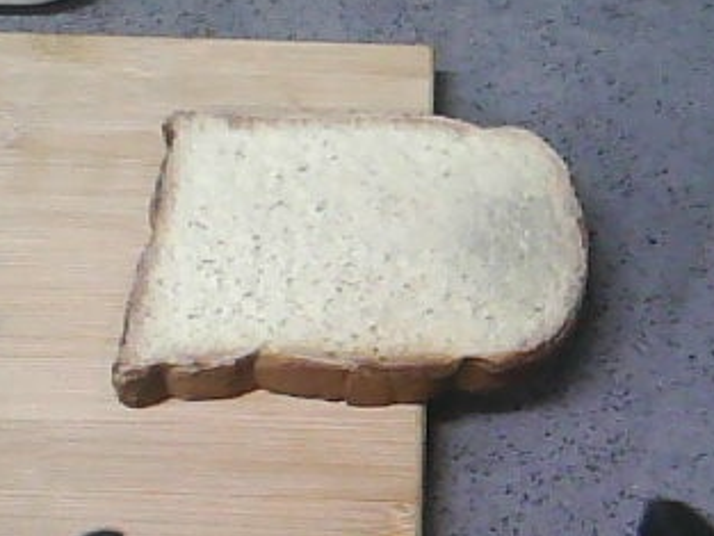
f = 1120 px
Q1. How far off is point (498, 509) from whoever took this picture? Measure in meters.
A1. 0.325

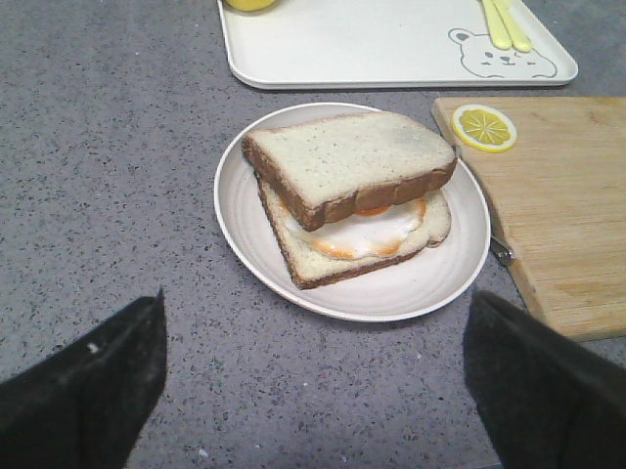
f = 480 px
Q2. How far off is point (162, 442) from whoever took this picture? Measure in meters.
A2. 0.249

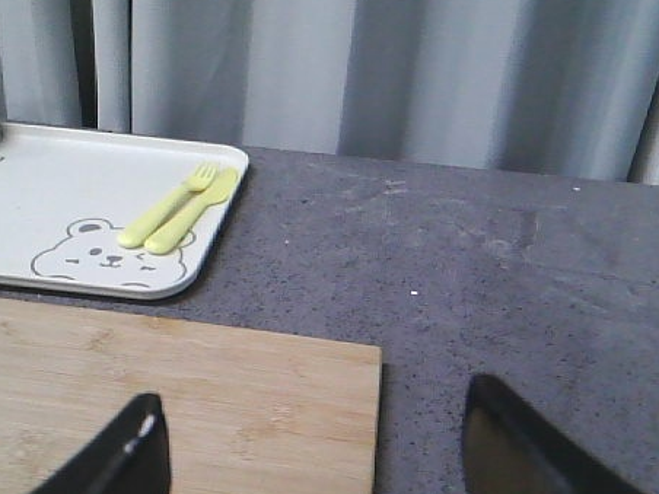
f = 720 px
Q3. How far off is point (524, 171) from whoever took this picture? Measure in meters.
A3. 0.768

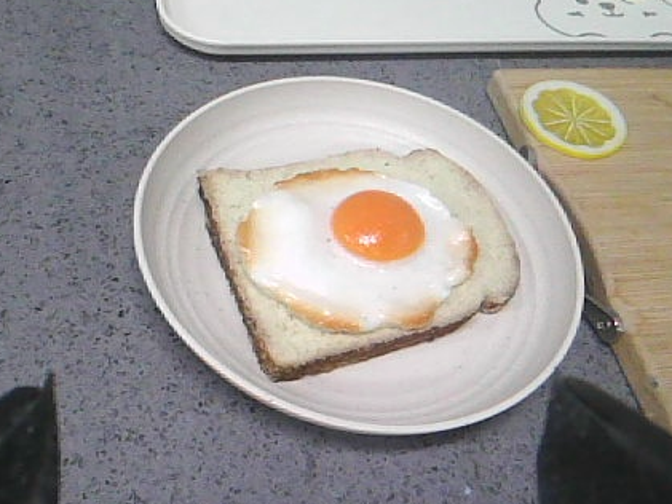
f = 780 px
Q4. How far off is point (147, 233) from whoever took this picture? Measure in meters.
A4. 0.323

